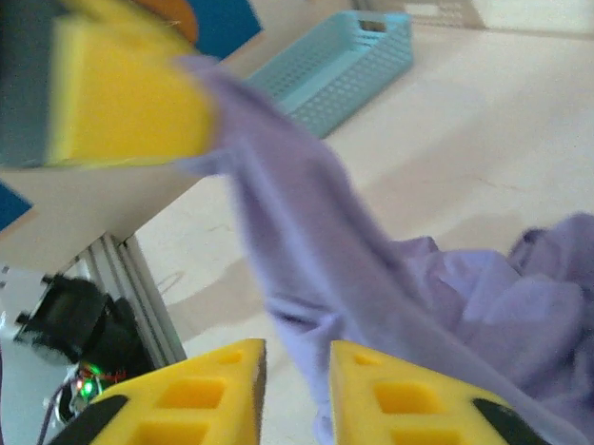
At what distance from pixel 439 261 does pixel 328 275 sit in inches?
10.70

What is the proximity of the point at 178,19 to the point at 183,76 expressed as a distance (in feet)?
2.147

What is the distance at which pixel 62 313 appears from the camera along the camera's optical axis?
15.75 inches

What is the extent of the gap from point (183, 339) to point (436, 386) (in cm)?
46.1

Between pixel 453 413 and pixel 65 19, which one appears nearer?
pixel 453 413

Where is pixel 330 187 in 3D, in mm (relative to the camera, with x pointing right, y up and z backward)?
(10, 10, -110)

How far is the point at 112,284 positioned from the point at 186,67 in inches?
23.59

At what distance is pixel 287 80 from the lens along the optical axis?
76.1 centimetres

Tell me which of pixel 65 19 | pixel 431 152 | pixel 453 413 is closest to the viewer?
pixel 453 413

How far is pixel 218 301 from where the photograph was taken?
495 millimetres

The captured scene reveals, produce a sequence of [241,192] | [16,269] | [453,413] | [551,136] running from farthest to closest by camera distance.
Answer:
1. [551,136]
2. [16,269]
3. [241,192]
4. [453,413]

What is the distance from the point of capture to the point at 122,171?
27.46 inches

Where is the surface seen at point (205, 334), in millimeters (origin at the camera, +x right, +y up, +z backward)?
(-116, -141, -470)

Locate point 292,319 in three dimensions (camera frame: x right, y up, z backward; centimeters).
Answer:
(-0.2, -3.7, -14.1)

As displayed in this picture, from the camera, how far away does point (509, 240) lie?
38.5cm

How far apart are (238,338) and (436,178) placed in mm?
317

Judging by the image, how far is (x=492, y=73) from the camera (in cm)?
56.5

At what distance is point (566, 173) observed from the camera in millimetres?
407

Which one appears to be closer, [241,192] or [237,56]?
[241,192]

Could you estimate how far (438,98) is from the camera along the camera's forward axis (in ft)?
1.905

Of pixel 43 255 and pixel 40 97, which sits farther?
pixel 43 255

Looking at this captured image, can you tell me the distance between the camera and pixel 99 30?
0.087 metres

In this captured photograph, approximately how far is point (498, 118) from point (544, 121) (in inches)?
2.16
